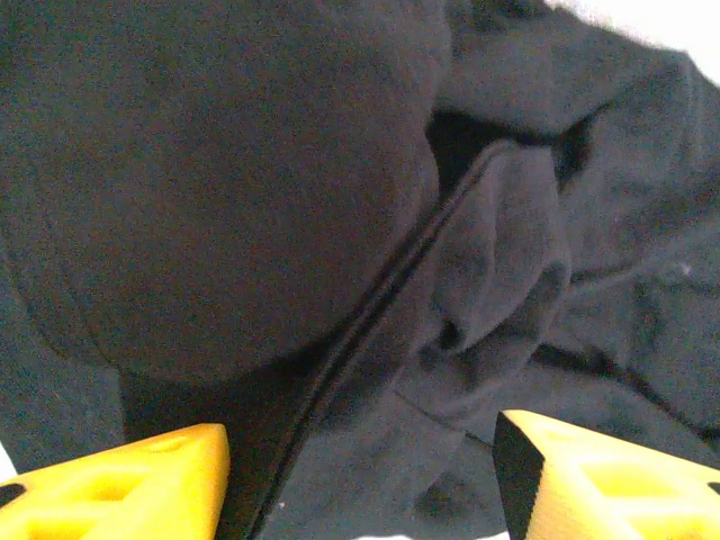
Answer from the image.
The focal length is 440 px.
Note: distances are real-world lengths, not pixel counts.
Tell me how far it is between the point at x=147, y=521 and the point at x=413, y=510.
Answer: 16.2 cm
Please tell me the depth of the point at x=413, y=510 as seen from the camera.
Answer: Roughly 19.6 cm.
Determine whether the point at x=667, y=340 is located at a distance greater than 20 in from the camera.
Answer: No.
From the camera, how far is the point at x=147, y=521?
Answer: That's 6.1 cm.
